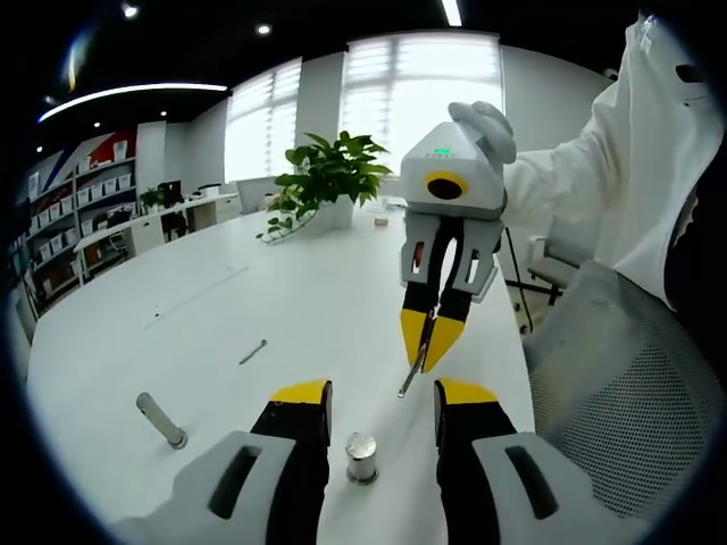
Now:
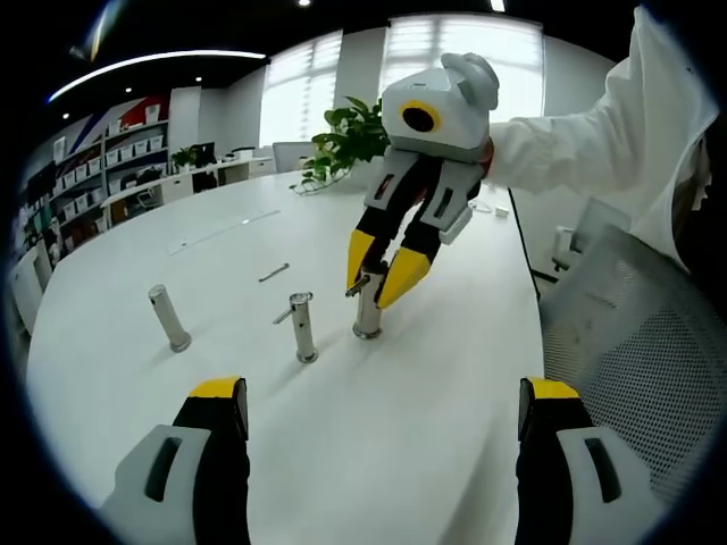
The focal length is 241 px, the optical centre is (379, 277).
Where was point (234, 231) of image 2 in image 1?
[206, 296]
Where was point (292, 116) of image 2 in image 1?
[255, 149]
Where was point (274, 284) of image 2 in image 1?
[256, 367]
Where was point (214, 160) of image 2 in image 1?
[181, 199]
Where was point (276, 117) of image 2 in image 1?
[240, 151]
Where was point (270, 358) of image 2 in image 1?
hidden
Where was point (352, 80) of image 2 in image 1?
[312, 108]
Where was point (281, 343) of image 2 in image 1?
hidden
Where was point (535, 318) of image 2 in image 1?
[521, 362]
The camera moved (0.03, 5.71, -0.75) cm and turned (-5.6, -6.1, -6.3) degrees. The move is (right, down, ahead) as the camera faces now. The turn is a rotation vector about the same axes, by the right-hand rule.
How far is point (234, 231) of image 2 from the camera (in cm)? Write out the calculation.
In image 1: (206, 296)
Lens distortion: too large to triangulate
Estimated depth ≈ 41.8 cm
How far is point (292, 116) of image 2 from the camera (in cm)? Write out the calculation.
In image 1: (255, 149)
Lens distortion: too large to triangulate
Estimated depth ≈ 283.6 cm
